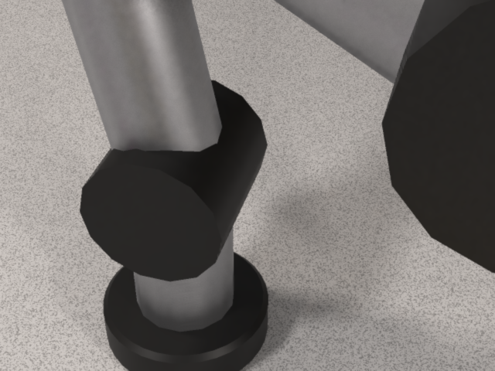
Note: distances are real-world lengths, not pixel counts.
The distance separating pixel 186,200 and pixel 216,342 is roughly 14.3 centimetres.
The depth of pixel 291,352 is 65.3 centimetres.
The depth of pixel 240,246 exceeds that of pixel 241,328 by 12.0 centimetres.
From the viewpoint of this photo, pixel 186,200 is 51.8 centimetres away.
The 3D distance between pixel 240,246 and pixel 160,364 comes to 16.5 centimetres.
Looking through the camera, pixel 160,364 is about 60.9 centimetres away.
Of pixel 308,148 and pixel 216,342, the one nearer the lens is pixel 216,342.
